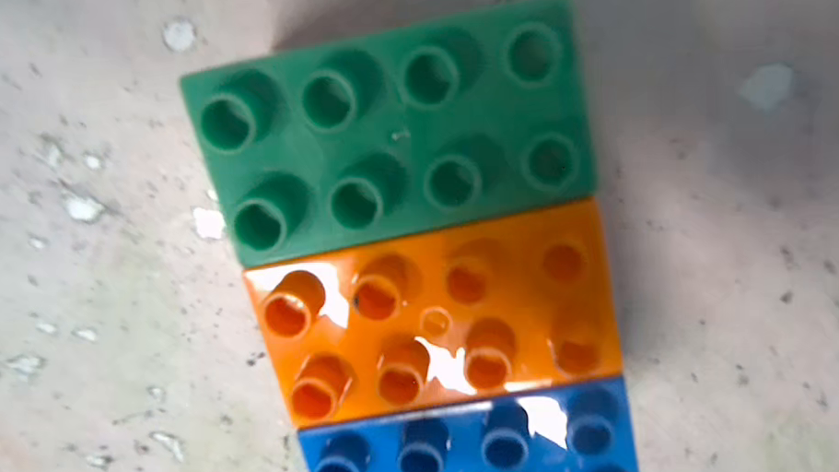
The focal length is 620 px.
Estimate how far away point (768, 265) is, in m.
0.14
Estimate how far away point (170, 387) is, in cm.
15.9
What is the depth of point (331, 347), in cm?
11.2
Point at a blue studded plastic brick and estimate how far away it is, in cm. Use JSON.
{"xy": [514, 468], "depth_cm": 11.4}
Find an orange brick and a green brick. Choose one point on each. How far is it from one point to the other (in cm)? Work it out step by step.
Orange brick: pixel (477, 311), depth ≈ 10.8 cm
Green brick: pixel (410, 130), depth ≈ 10.0 cm
Gap across the image ≈ 3.0 cm
Depth gap = 10.8 - 10.0 = 0.8 cm
Distance = √(gap across the image² + depth gap²) = √(3.0² + 0.8²) = 3.1 cm
